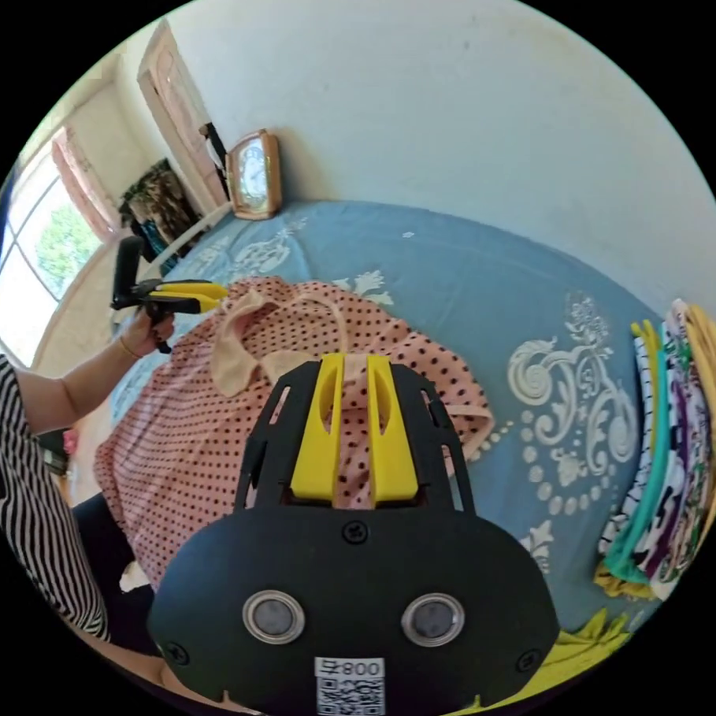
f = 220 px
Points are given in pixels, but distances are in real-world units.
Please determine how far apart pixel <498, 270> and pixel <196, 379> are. Around 54.9 cm.
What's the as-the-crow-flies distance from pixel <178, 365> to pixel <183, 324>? Around 17.5 cm.
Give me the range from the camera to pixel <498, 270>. Around 31.6 cm.
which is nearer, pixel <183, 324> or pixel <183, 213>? Pixel <183, 324>.
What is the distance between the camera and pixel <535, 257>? Around 31.5 cm.
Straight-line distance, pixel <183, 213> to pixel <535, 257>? Around 228.6 cm.
